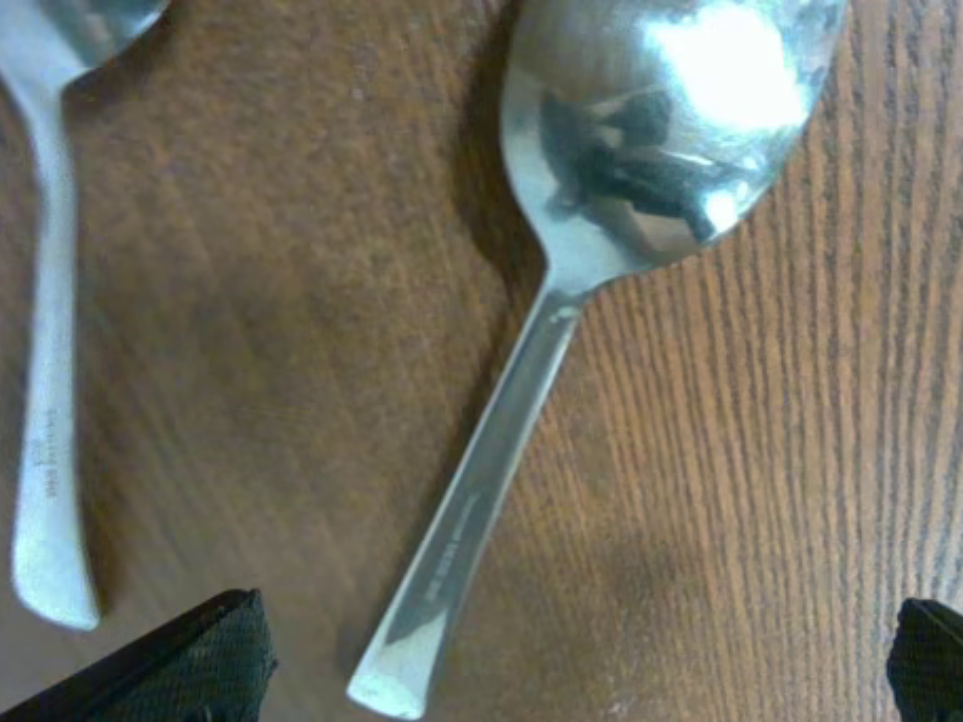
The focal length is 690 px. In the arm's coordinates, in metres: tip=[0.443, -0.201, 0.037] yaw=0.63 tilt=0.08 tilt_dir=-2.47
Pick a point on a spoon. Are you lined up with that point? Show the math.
Spoon: at (537, 402)
Spot straight below the gripper: (593, 465)
Offset right in the image ≈ -0.010 m
Offset up in the image ≈ 0.013 m
Image right, in the arm's axes = (cos(yaw), sin(yaw)) = (cos(0.63), sin(0.63)) = (0.808, 0.589)
Image up, in the arm's axes = (-sin(yaw), cos(yaw)) = (-0.589, 0.808)
Move = offset right · image right + offset up · image up = -0.010 · (0.808, 0.589) + 0.013 · (-0.589, 0.808) = (-0.016, 0.005) m
Goal = tip + move = (0.443, -0.201) + (-0.016, 0.005) = (0.427, -0.196) m
Distance to move = √((-0.016)² + 0.005²) = 0.017 m
Lined up (within 0.02 m)? 0.017 < 0.02, so yes
